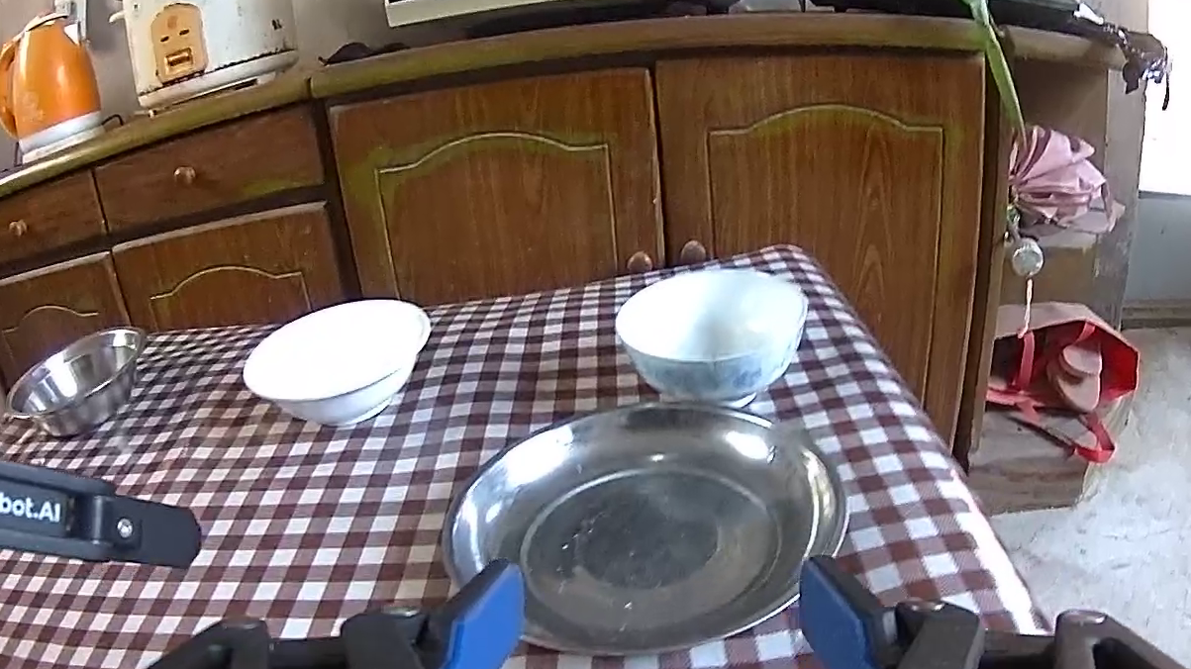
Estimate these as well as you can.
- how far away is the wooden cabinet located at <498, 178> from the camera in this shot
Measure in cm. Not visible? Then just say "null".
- 78.2 cm
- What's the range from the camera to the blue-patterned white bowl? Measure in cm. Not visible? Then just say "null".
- 54.9 cm
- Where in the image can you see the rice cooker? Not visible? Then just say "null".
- <206, 20>
